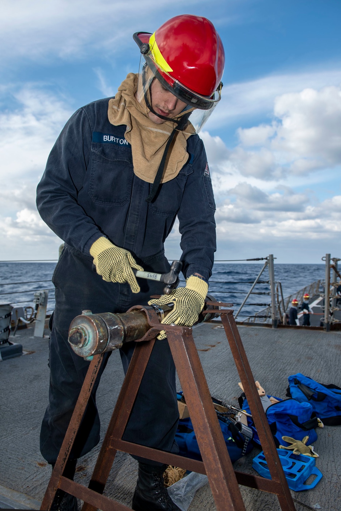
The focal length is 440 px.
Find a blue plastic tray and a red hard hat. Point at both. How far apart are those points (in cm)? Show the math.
Blue plastic tray: at (291, 469), depth ~ 183.0 cm
Red hard hat: at (187, 57), depth ~ 140.9 cm
Offset in the image plane ~ 157.6 cm
Depth offset = 183.0 - 140.9 = 42.1 cm
Straight-line distance = sqrt(offset in the image plane**2 + depth offset**2) = sqrt(157.6**2 + 42.1**2) = 163.1 cm
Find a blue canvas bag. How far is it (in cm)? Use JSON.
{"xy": [286, 420], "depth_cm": 218.8}
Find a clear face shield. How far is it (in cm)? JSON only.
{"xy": [183, 94], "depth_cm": 144.0}
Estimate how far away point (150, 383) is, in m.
1.62
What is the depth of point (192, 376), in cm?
108.3
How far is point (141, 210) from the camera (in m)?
1.59
